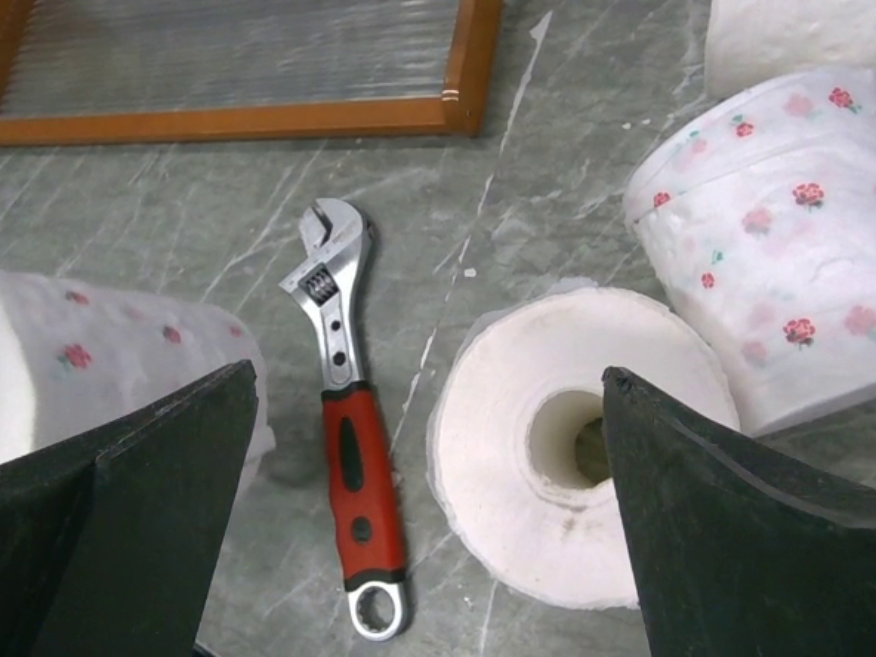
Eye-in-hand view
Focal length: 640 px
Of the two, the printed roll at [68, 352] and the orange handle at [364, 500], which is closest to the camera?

The printed roll

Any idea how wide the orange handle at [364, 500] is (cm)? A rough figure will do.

3 centimetres

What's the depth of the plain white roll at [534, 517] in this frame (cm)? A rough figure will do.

23 centimetres

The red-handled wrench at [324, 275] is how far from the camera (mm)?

394 millimetres

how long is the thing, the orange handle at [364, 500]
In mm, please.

103 millimetres

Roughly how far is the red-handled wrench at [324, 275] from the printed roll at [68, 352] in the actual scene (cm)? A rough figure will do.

18 centimetres

